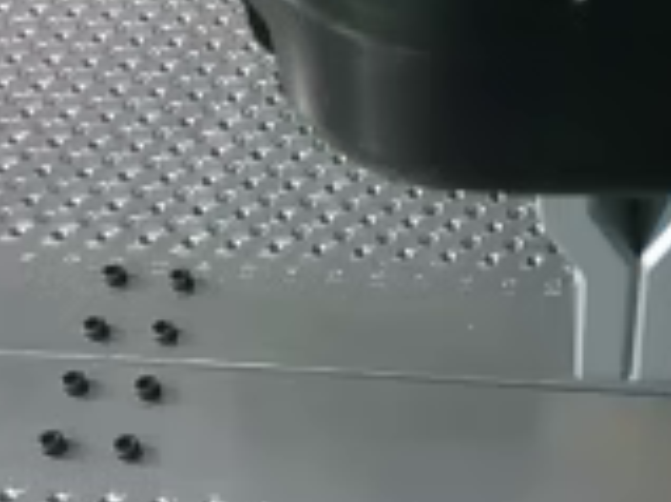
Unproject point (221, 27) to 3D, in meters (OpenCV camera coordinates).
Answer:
(-0.060, -0.120, 0.715)

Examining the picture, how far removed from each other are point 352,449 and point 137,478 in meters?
0.085

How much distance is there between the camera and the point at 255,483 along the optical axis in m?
0.518

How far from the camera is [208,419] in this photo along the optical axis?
1.775 feet

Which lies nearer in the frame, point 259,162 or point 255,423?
point 255,423

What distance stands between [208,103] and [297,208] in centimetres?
9.1

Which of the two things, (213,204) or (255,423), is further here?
(213,204)

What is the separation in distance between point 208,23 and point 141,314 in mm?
204

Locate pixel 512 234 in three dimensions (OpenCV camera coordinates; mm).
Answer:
(82, -8, 595)

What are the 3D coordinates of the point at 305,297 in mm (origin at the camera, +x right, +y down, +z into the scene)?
(-13, 21, 581)

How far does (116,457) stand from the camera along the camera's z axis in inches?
20.98

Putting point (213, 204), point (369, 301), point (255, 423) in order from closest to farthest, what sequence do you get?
point (255, 423) → point (369, 301) → point (213, 204)

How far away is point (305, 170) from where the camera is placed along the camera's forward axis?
635 millimetres

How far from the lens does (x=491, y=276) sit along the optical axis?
57.9 cm

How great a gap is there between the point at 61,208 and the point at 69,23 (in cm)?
14.2

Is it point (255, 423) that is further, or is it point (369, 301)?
point (369, 301)

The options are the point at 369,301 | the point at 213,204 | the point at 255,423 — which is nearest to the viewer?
the point at 255,423

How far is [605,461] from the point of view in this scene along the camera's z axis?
1.661 feet

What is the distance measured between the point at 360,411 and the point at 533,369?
76 mm

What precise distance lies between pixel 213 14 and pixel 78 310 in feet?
0.689

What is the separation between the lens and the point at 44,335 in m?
0.581

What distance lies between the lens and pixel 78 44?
0.715m

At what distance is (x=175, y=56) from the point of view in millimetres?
702
